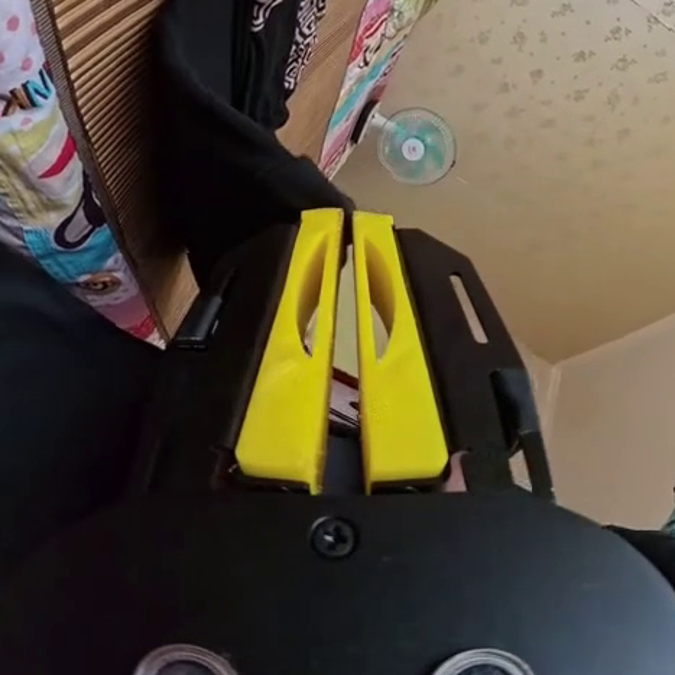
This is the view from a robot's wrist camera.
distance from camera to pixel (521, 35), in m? approx. 1.228 metres
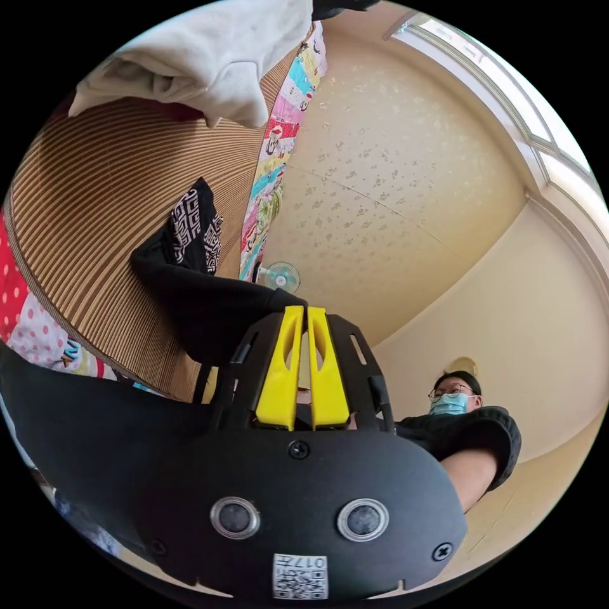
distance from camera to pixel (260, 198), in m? approx. 1.007 metres
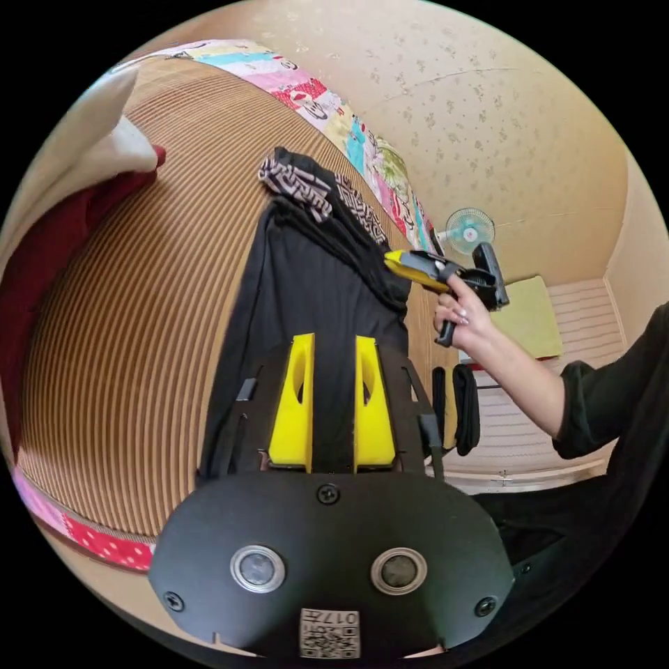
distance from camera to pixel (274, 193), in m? approx. 0.242 metres
